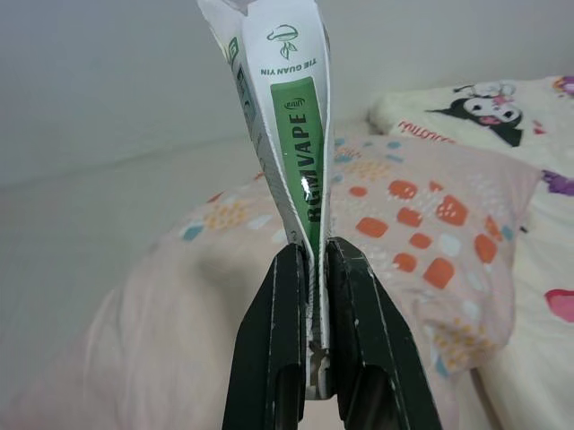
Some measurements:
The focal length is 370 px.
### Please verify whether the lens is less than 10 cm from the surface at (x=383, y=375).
yes

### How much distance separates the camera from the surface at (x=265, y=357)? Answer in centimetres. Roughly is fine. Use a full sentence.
From where the picture was taken, the surface at (x=265, y=357) is about 7 cm away.

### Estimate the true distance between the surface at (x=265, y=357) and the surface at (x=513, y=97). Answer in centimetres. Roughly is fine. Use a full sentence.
The 3D distance between the surface at (x=265, y=357) and the surface at (x=513, y=97) comes to 100 cm.

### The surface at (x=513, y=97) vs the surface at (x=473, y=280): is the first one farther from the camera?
yes

